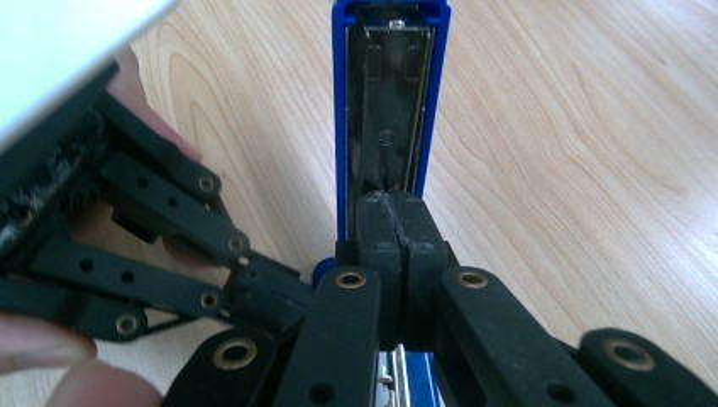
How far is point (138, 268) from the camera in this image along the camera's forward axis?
103 mm

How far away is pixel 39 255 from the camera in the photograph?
91 millimetres

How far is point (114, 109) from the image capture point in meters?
0.107

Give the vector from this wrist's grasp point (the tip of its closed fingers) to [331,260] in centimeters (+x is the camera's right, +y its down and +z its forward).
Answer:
(-2.1, 1.7, 5.6)

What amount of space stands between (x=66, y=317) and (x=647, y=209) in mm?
254

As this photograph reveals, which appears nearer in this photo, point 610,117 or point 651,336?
point 651,336

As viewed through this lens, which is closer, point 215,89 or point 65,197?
point 65,197

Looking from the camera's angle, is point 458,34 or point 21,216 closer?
point 21,216

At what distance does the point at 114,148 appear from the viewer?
11.1 cm

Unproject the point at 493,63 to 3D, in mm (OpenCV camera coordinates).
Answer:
(86, -89, 231)

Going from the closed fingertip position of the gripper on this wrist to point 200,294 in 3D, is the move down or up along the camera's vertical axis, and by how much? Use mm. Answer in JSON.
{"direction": "down", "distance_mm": 19}

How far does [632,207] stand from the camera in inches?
7.76

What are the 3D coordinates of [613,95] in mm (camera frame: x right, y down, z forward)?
(159, -67, 226)

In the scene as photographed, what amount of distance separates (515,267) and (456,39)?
14.9 cm

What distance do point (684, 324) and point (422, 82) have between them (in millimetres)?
183

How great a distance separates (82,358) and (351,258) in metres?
0.080

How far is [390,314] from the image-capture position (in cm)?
8.0

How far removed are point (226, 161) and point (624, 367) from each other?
0.185 m

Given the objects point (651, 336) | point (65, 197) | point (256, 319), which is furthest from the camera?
point (651, 336)

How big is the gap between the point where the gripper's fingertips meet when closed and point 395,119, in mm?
34

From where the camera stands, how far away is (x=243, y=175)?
0.633 feet

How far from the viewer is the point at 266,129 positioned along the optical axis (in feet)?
0.669

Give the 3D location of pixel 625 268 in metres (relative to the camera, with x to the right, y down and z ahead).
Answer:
(0.135, 0.032, 0.183)

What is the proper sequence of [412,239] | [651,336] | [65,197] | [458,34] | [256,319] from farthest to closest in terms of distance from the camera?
[458,34] > [651,336] > [256,319] > [65,197] > [412,239]

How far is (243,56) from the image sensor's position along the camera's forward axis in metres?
0.223

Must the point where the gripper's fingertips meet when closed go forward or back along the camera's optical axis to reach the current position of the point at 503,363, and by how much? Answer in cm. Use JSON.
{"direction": "back", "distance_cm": 6.1}
